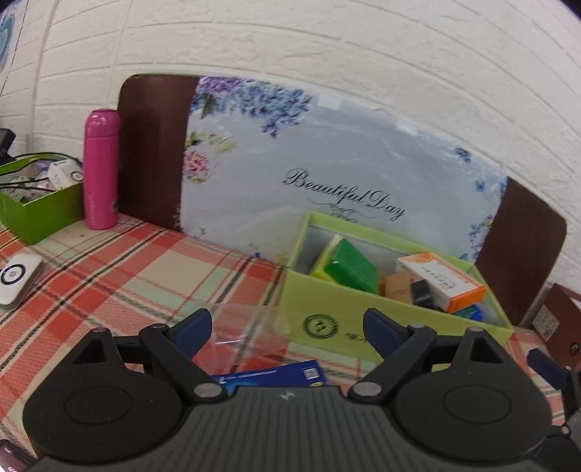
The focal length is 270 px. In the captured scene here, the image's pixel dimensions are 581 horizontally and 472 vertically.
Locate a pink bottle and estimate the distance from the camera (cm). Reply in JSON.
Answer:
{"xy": [101, 171], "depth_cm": 33.9}

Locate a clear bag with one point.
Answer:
(247, 330)

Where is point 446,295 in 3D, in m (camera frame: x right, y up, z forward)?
(0.173, -0.054, 0.252)

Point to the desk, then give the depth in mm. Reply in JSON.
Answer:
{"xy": [120, 276], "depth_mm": 289}

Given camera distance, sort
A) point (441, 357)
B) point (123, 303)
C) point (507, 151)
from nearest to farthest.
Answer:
point (441, 357), point (123, 303), point (507, 151)

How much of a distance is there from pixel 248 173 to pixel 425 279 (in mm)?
268

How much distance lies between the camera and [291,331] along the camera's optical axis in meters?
0.269

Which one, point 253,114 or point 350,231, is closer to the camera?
point 253,114

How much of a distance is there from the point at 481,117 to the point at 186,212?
489mm

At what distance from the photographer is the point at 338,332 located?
258 millimetres

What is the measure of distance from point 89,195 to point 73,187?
0.122 ft

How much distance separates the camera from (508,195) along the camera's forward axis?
30.5cm

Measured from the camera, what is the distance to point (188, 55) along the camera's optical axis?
0.323 meters

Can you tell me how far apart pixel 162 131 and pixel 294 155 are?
0.697 feet

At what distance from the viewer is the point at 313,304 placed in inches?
9.74

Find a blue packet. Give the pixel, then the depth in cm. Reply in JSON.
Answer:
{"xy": [272, 376], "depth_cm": 21.2}

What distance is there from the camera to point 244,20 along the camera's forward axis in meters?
0.290

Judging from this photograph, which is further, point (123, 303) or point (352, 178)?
point (352, 178)

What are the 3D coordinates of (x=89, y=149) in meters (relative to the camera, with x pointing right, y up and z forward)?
(-0.305, 0.149, 0.315)

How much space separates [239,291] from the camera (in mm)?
327

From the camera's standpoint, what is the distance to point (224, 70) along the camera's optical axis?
329mm
